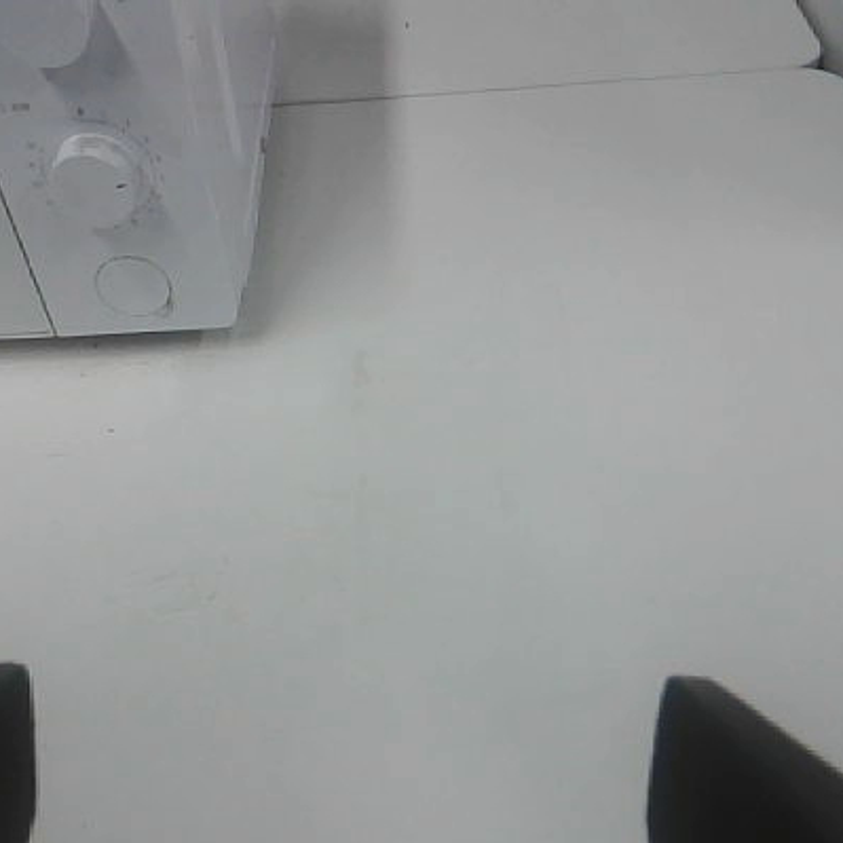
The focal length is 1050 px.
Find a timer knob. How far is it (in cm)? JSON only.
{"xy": [100, 170], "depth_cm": 43.2}
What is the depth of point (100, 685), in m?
0.405
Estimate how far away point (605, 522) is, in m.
0.437
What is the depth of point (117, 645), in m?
0.416
